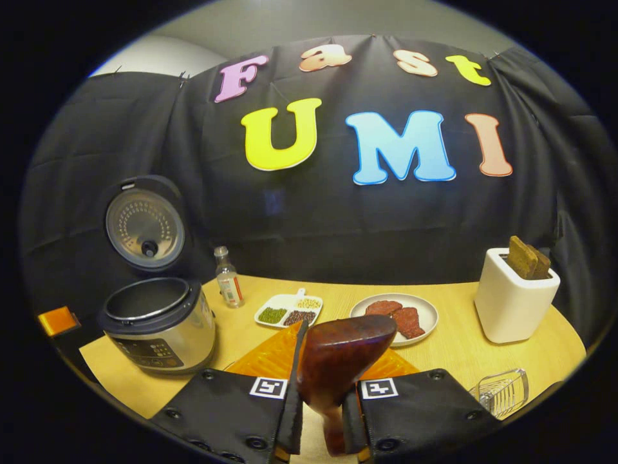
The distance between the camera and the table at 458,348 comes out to 25.6cm.
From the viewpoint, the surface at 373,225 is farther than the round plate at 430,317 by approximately 30.4cm.
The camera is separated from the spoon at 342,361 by 5.9cm.
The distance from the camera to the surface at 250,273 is 82.3cm.
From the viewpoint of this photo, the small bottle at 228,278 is 54.4cm away.
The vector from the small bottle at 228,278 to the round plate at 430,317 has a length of 53.4cm.
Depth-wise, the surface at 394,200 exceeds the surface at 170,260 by 26.1cm.
